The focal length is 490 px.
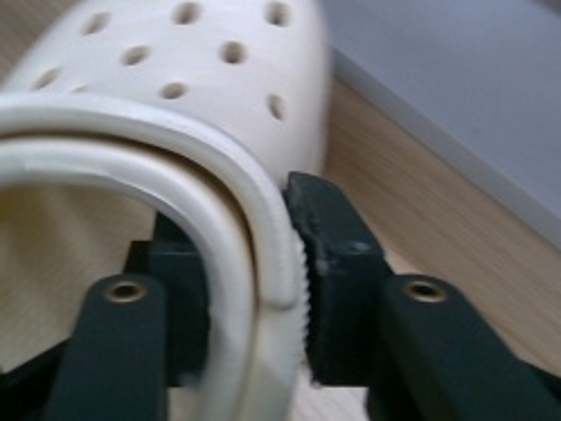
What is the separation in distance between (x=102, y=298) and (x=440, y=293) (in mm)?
48

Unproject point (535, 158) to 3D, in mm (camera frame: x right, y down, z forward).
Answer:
(92, -19, 194)

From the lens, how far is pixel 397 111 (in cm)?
20.5

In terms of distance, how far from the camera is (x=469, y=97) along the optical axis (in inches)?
8.14

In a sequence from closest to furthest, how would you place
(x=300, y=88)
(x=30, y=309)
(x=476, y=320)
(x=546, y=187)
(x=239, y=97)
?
(x=476, y=320) < (x=239, y=97) < (x=300, y=88) < (x=30, y=309) < (x=546, y=187)

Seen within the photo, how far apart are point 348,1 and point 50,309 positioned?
185 mm

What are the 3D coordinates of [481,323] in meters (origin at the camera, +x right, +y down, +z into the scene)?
(0.026, 0.015, 0.069)

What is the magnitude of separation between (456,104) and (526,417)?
0.169m

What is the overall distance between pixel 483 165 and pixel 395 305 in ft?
0.448

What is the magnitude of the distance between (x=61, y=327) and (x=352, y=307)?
10.5 centimetres

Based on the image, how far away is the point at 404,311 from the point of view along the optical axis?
0.230ft

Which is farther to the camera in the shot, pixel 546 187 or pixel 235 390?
pixel 546 187

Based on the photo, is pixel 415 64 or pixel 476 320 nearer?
pixel 476 320

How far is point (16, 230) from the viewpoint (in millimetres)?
147

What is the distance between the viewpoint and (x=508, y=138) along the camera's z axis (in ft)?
0.648

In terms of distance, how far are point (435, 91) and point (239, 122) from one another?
0.135 metres

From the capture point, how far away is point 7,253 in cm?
14.3

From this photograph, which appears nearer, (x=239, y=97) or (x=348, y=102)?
(x=239, y=97)

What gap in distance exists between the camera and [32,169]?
7.5 centimetres

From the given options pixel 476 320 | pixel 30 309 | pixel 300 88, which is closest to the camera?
pixel 476 320

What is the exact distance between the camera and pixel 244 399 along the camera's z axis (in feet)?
0.253

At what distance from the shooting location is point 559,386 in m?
0.069

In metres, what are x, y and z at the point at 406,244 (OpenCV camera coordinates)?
(0.043, 0.012, 0.180)
